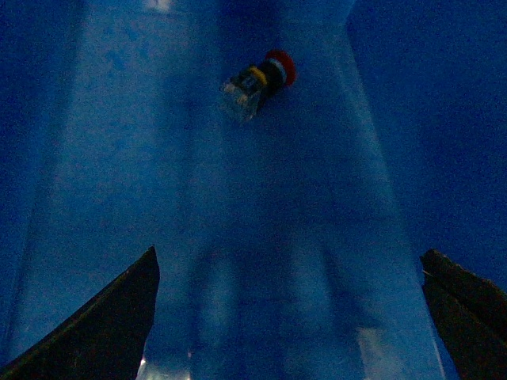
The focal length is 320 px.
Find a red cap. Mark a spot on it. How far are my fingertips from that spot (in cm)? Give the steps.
Where the fingertips would meet: pixel (288, 268), depth ≈ 10.0 cm
Red cap: pixel (280, 55), depth ≈ 30.1 cm
Ahead = object depth − fingertip depth = 30.1 − 10.0 = 20.1 cm
Right of the fingertips ≈ 1.0 cm
Down from the fingertips ≈ -15.6 cm
Total distance = √(ahead² + right² + down²) = √(20.1² + 1.0² + (-15.6)²) = 25.5 cm
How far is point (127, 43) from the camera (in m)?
0.33
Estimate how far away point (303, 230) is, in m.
0.27
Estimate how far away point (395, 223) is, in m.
0.28
